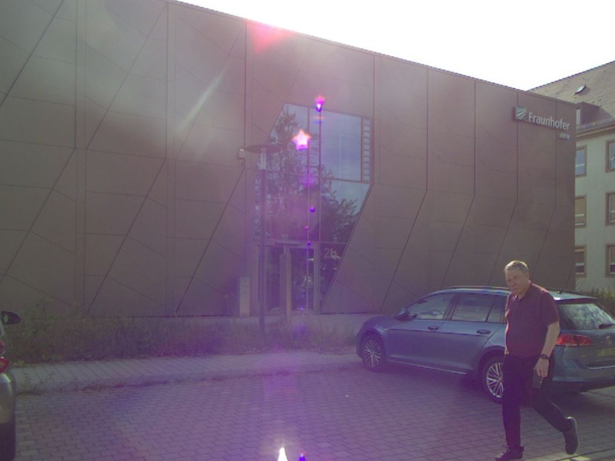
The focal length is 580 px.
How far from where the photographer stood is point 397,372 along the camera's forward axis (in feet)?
30.6

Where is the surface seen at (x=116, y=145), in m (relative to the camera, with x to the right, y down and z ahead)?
(-5.90, -2.49, 18.11)

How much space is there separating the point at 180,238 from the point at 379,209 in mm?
8163

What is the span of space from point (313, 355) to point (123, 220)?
9614mm

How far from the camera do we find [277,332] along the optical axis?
41.8ft

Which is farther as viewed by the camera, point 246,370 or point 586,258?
point 586,258

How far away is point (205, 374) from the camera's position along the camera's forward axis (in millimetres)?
8628

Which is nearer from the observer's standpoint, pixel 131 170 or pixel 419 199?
pixel 131 170

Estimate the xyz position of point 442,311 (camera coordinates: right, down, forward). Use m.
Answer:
(1.99, 1.15, 8.45)

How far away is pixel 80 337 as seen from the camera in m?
10.3

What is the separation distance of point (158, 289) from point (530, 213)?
18.0m

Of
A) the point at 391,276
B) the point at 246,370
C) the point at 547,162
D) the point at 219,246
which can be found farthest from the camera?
the point at 547,162

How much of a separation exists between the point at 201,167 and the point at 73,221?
14.5ft

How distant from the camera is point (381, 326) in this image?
9522 mm

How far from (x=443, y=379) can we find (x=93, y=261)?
40.0 ft

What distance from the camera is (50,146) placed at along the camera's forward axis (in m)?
17.0

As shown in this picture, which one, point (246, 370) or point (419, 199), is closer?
point (246, 370)

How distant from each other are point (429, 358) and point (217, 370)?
10.6 ft

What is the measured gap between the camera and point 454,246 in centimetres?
2487

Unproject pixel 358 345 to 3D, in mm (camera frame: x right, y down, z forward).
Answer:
(901, 1935, 10012)

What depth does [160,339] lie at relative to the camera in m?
10.9

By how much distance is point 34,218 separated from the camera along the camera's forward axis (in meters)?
16.7

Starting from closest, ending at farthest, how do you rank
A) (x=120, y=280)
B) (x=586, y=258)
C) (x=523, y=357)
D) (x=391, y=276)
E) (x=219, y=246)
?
(x=523, y=357)
(x=120, y=280)
(x=219, y=246)
(x=391, y=276)
(x=586, y=258)
